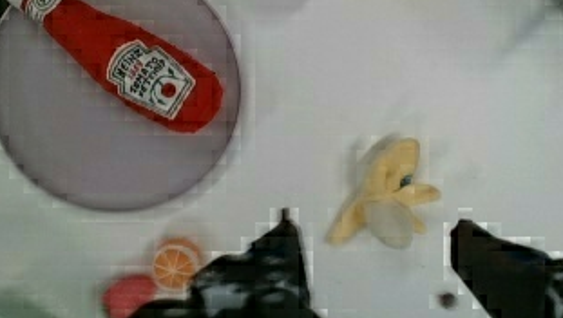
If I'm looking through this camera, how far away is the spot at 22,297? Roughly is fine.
~0.59 m.
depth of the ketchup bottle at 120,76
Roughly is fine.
~0.53 m.
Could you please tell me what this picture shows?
It shows a robot gripper's view of a pale surface with a peeled toy banana, a plate holding a red Heinz ketchup bottle, and an item like an orange slice.
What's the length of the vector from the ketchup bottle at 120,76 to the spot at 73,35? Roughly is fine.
~0.06 m.
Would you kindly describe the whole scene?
The view looks down on a pale surface, with a round greyish plate holding a red Heinz tomato ketchup bottle at the upper left. A yellow object like a peeled banana lies right of centre, and an orange-slice item sits beside a red object at the lower left. Dark gripper fingers reach in from the bottom edge.
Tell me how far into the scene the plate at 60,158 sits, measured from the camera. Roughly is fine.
~0.59 m.
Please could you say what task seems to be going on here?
Possibly picking up the toy banana
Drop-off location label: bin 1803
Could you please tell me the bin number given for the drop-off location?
Bin 1803
